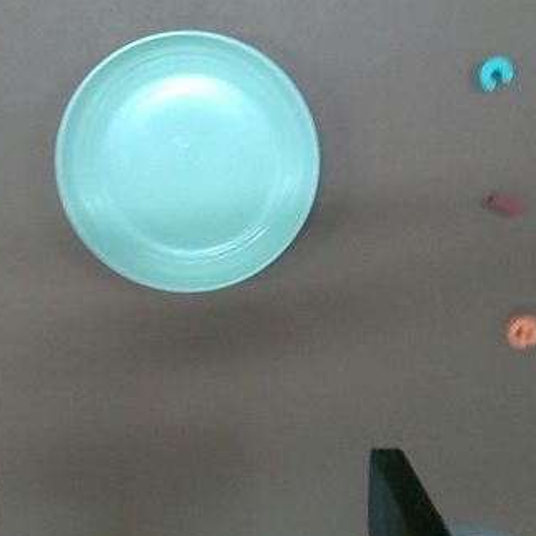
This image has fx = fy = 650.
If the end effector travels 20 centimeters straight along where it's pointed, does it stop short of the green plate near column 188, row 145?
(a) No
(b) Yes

(b) Yes

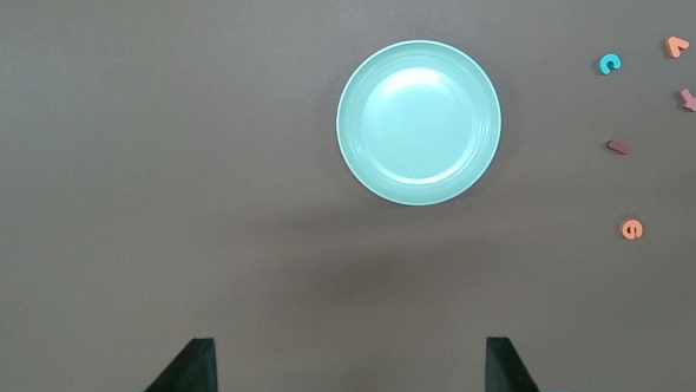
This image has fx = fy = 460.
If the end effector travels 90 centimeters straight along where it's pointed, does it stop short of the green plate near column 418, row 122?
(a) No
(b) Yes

(a) No

